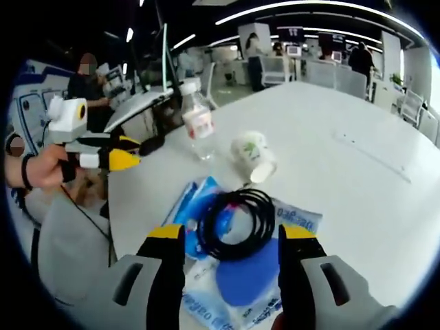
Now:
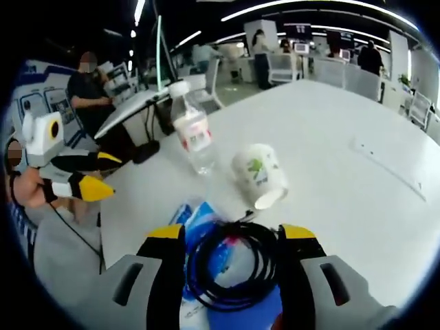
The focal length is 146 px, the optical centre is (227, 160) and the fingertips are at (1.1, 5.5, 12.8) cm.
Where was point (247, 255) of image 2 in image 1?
[246, 217]
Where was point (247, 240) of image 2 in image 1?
[246, 206]
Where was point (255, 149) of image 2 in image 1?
[250, 135]
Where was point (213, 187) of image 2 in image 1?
[215, 168]
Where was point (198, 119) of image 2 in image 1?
[203, 112]
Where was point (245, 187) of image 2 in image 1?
[242, 165]
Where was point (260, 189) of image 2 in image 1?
[254, 163]
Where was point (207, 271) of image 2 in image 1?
[214, 231]
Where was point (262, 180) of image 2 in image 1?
[256, 156]
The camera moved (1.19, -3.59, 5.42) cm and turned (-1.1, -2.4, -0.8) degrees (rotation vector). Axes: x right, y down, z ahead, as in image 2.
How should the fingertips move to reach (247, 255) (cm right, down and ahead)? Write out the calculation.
Same point in image 1: (246, 217)
Lens distortion: too large to triangulate
Depth: about 15.4 cm
Right of the camera: about 2.5 cm
Down from the camera: about 11.9 cm
Offset = (right, down, depth) - fingertips = (2.5, 11.9, 15.4) - (1.1, 5.5, 12.8) = (1.4, 6.4, 2.6) cm
If I closed now, would that point be between the fingertips? no
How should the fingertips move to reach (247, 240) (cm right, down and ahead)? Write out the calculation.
Same point in image 1: (246, 206)
Lens distortion: too large to triangulate
Depth: about 16.6 cm
Right of the camera: about 2.6 cm
Down from the camera: about 10.3 cm
Offset = (right, down, depth) - fingertips = (2.6, 10.3, 16.6) - (1.1, 5.5, 12.8) = (1.5, 4.8, 3.8) cm
If I closed now, would that point be between the fingertips? no
